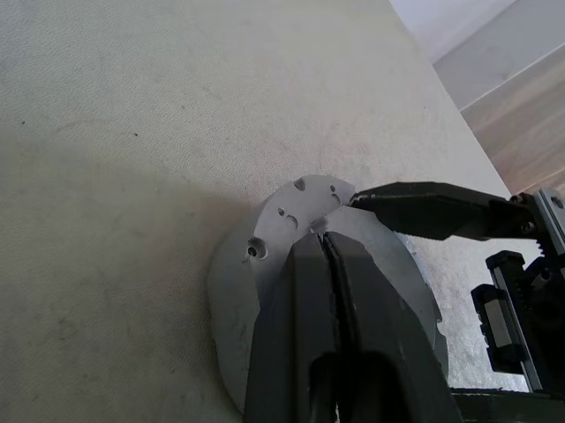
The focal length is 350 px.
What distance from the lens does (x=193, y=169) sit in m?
0.13

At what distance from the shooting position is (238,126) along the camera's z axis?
0.15m

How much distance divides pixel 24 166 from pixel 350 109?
19.7cm

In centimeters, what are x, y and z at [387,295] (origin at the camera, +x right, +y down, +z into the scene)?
(2.0, 1.6, 6.8)

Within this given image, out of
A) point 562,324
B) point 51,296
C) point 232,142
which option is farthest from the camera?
point 232,142

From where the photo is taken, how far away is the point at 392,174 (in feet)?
0.79

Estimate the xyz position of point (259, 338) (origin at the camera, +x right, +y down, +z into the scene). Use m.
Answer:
(-0.004, 0.023, 0.063)

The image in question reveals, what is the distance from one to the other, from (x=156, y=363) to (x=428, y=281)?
4.23 inches

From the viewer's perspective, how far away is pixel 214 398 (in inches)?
3.86

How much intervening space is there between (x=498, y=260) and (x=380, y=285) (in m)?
0.09

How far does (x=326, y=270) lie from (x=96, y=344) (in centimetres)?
5.9

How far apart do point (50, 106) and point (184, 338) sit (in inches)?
3.15

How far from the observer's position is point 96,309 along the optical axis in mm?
88

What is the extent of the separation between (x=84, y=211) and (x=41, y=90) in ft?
0.13

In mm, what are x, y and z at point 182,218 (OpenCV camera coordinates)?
(-33, 2, 116)

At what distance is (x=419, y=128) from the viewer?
32.0 centimetres

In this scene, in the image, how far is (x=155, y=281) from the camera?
10.1 cm

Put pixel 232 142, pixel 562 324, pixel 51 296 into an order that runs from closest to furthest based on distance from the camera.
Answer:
pixel 51 296, pixel 562 324, pixel 232 142

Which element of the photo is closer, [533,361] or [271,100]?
[533,361]

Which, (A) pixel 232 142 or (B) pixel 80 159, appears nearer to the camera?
(B) pixel 80 159

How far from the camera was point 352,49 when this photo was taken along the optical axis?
0.966 ft

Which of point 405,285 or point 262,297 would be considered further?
point 405,285

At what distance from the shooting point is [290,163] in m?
0.17
